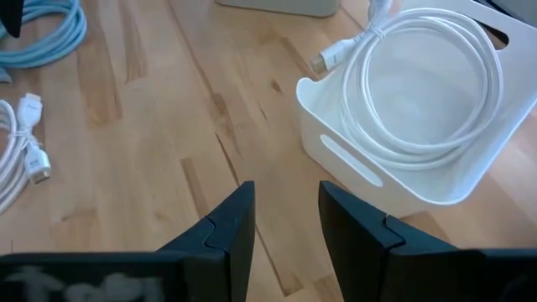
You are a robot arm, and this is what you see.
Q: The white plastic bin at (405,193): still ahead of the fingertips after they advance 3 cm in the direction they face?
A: Yes
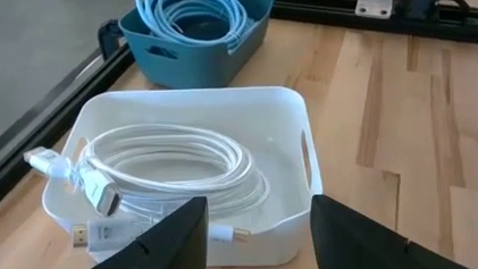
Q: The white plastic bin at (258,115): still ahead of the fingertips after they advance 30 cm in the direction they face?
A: No
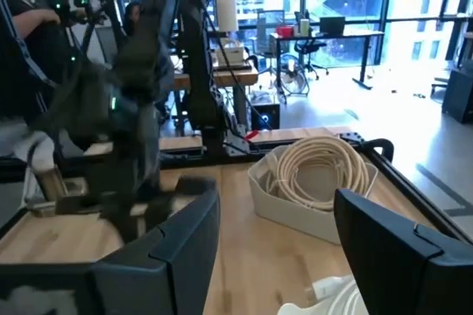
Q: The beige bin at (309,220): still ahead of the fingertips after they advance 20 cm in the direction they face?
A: Yes
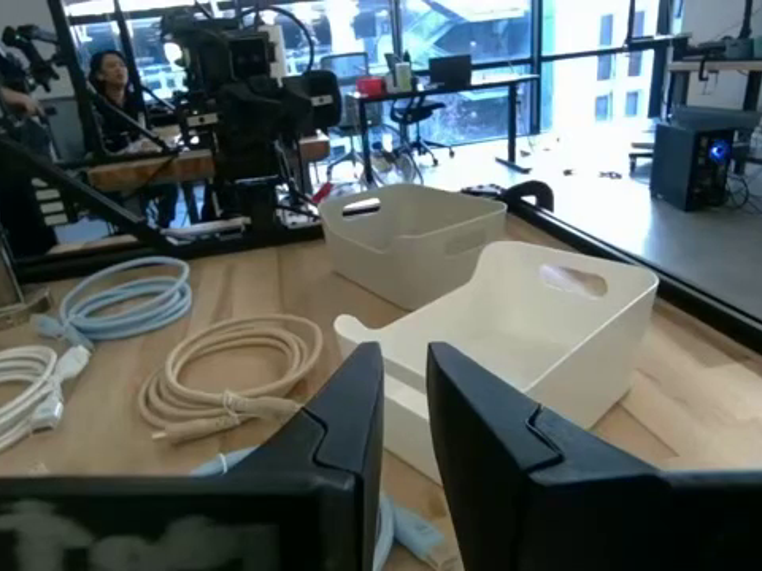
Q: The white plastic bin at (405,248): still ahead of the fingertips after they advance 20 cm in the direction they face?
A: Yes
